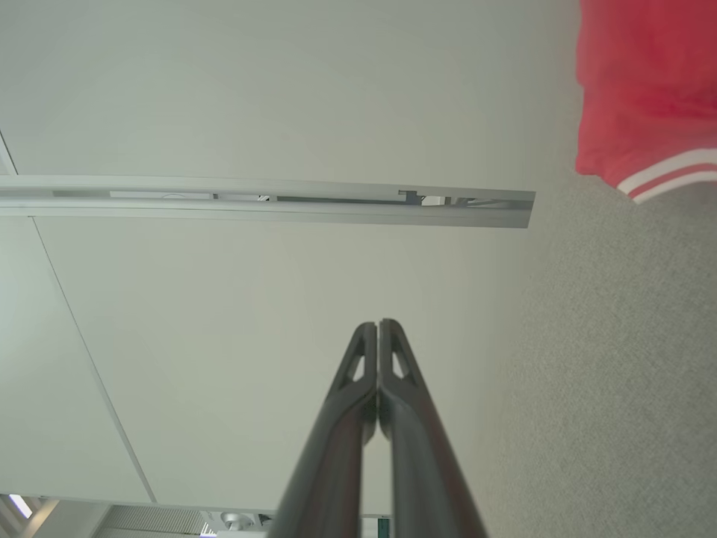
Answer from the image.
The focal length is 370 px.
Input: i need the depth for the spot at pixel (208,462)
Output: Roughly 106.4 cm.
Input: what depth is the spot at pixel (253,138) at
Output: It's about 69.0 cm away.
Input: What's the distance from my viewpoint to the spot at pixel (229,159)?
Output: The camera is 71.0 cm from the spot at pixel (229,159).
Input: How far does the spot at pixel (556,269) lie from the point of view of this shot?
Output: 31.2 cm.
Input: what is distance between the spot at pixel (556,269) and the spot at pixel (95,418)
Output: I get 124.8 cm.
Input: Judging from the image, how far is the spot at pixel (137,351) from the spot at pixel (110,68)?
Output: I'd say 61.9 cm.
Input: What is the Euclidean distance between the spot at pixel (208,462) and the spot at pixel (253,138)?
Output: Approximately 93.0 cm.
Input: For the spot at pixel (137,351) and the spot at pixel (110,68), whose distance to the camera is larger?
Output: It would be the spot at pixel (137,351).
